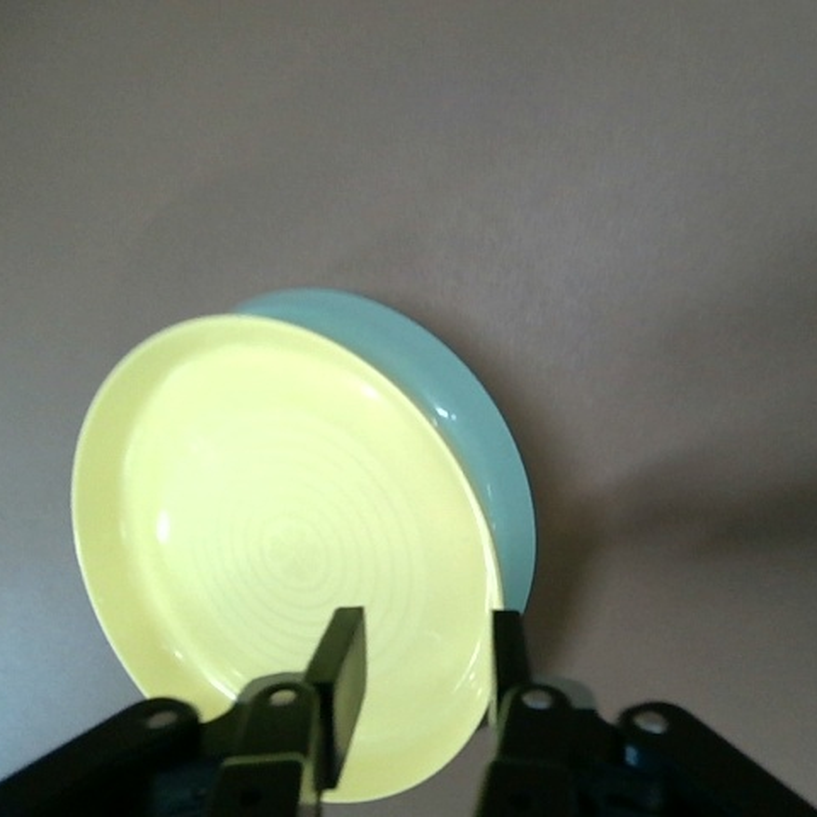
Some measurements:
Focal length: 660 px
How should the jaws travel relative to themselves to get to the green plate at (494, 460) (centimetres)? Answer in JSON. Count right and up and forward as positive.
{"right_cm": 1.8, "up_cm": 3.5, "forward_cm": 6.7}

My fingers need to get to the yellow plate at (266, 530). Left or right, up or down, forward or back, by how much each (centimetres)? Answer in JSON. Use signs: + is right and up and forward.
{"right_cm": -6.9, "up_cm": 0.3, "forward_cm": 9.4}

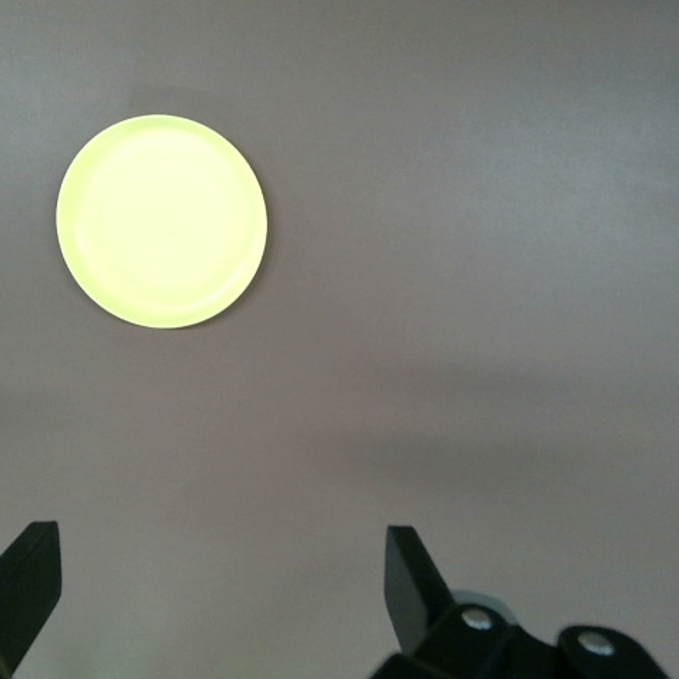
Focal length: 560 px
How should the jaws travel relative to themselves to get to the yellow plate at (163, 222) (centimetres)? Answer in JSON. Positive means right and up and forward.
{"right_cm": -7.8, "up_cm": 12.5, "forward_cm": 35.4}

